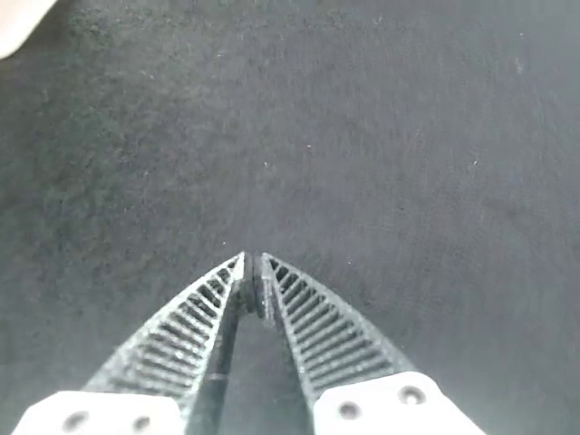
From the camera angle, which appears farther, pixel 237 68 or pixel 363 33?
pixel 363 33

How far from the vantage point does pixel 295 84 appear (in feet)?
0.676

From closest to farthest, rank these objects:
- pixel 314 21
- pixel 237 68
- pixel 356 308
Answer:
1. pixel 356 308
2. pixel 237 68
3. pixel 314 21

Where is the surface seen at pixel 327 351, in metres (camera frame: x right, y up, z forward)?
(0.010, -0.032, 0.093)

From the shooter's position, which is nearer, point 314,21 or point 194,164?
point 194,164

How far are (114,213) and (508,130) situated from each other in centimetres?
21.4

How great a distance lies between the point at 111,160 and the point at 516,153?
21.0 centimetres

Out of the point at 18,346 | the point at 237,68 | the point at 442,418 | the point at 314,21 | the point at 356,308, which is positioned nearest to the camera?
the point at 442,418

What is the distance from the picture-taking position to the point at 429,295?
0.190m

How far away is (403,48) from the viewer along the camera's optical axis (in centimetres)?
23.4

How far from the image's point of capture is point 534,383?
0.190 m

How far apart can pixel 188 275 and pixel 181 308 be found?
56 mm

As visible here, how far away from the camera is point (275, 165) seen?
18.9 centimetres

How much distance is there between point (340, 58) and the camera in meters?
0.219

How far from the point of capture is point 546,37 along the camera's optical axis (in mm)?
272

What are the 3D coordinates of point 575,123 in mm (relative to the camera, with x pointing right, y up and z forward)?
(179, 54, 254)

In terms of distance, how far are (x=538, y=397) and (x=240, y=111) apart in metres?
0.191

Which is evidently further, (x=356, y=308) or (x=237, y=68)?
(x=237, y=68)

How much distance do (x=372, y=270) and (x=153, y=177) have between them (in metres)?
0.103

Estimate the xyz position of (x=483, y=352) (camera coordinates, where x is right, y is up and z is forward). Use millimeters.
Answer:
(90, -64, 188)

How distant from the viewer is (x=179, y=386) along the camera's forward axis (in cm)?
8.6

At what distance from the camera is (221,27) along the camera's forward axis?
205 mm

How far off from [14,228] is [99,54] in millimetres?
83
